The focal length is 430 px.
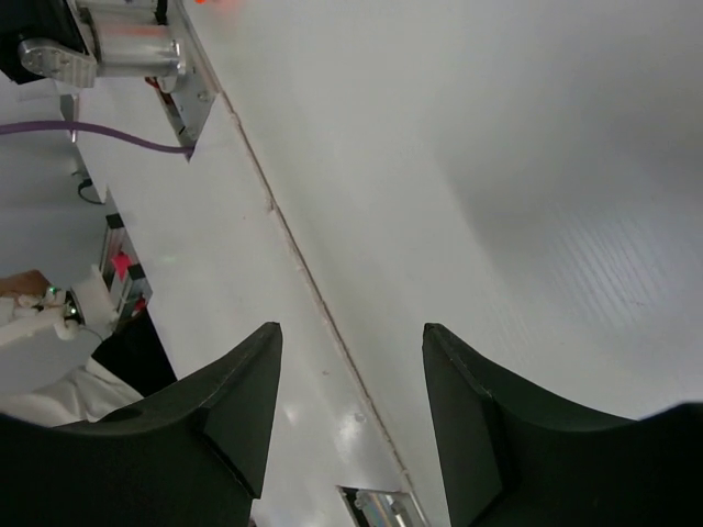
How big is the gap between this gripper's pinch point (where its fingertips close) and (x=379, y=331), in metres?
0.196

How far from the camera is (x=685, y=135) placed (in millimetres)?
165

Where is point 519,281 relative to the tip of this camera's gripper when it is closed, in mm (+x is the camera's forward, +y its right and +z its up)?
(89, 91, 15)

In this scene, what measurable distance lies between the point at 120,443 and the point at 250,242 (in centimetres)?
41.6

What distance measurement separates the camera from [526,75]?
0.202 meters

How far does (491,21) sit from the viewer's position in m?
0.207

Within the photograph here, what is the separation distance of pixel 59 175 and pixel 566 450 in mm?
1414

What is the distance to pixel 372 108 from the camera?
28.0 centimetres

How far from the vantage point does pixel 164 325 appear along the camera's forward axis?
2.668 ft

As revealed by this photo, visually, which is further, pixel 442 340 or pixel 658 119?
pixel 658 119

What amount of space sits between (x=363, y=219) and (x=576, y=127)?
16.0 centimetres

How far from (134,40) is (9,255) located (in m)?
1.158

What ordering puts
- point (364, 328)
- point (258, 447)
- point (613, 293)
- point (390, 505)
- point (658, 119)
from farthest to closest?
1. point (390, 505)
2. point (364, 328)
3. point (613, 293)
4. point (658, 119)
5. point (258, 447)

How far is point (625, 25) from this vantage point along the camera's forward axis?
0.555 ft

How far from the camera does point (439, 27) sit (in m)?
0.228

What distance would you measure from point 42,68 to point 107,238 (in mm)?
548

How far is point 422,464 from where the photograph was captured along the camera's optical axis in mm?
352

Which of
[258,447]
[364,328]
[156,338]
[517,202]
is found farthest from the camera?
[156,338]

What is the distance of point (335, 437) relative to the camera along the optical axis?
1.441 feet

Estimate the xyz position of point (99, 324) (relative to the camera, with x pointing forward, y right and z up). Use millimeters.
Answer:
(1017, -617, -132)

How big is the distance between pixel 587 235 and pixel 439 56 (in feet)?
0.401

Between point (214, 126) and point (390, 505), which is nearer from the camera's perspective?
point (390, 505)

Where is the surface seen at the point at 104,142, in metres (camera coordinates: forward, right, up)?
(0.756, -0.450, 0.224)

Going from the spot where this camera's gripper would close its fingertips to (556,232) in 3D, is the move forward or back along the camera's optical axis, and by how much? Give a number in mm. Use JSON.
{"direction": "forward", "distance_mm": 65}

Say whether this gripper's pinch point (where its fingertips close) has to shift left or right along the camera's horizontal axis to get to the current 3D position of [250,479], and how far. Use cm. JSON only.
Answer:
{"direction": "left", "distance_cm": 2.3}

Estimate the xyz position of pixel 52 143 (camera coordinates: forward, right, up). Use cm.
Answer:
(107.8, -77.6, 31.7)

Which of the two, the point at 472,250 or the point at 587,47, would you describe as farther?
the point at 472,250
